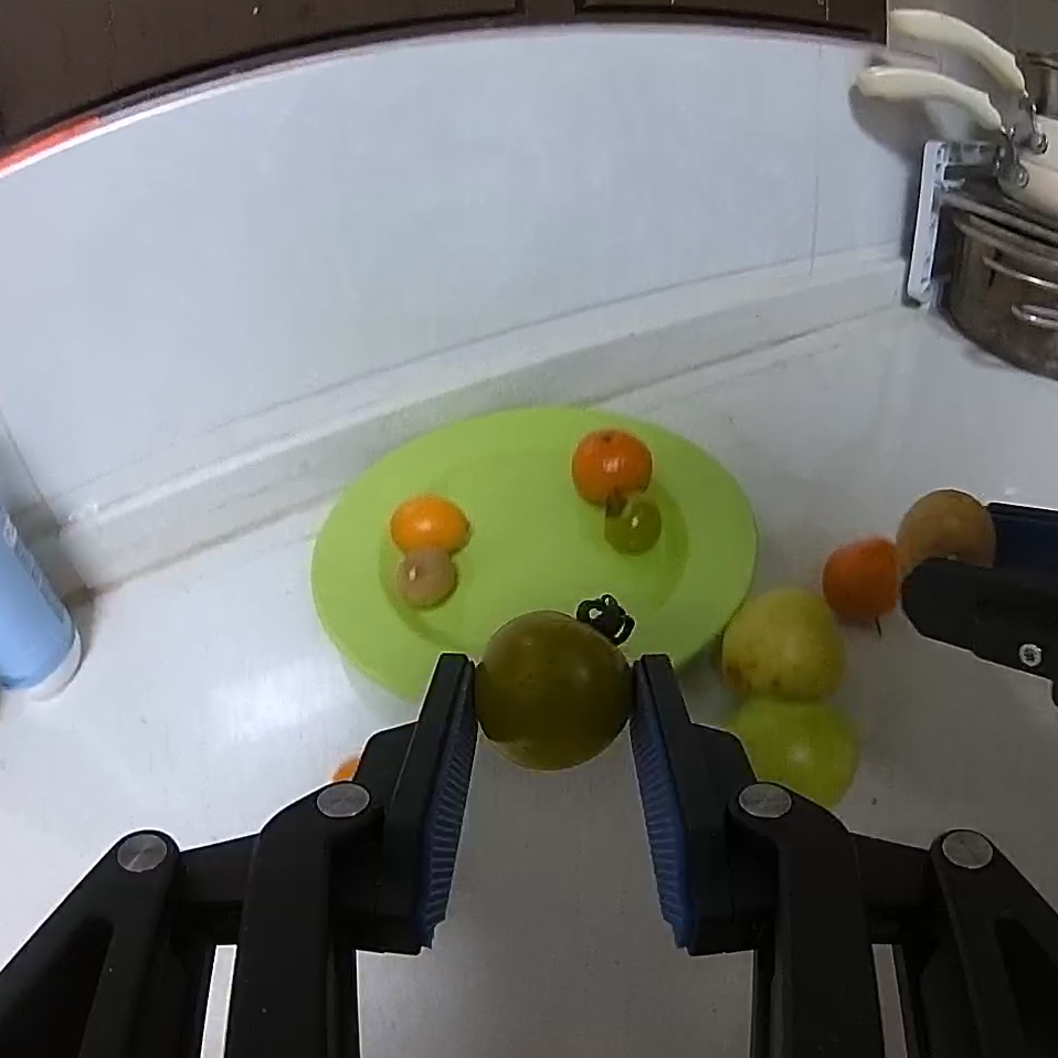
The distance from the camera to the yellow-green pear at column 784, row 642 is 23.8 cm.
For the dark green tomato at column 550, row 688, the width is 2.6 cm.
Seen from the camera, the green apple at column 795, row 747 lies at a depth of 20.0 cm.
